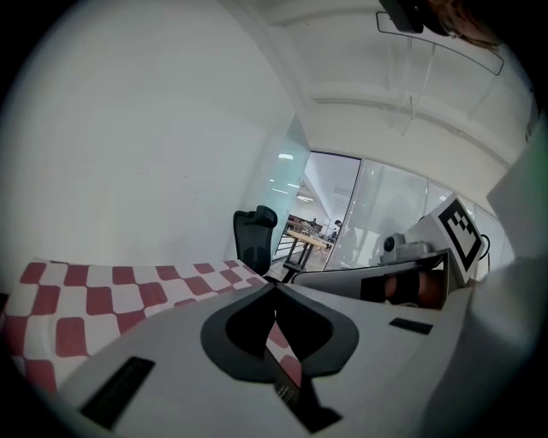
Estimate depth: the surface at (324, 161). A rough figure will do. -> 216 cm.
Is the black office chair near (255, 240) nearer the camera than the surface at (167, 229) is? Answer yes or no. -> No.
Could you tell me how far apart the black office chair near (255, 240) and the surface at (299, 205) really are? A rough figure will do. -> 222 cm.
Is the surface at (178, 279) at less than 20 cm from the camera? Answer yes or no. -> No.
